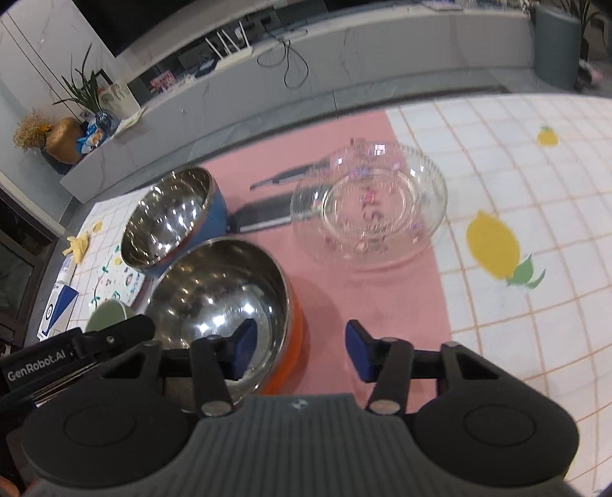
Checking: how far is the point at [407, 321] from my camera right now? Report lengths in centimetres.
19.7 centimetres.
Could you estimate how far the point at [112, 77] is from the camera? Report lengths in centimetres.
117.6 centimetres.
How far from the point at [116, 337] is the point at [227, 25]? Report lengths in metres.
1.502 metres.
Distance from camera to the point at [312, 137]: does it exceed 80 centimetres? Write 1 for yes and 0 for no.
0
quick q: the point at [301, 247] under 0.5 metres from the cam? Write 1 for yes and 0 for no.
1
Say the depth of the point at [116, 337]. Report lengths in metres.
0.125 metres.
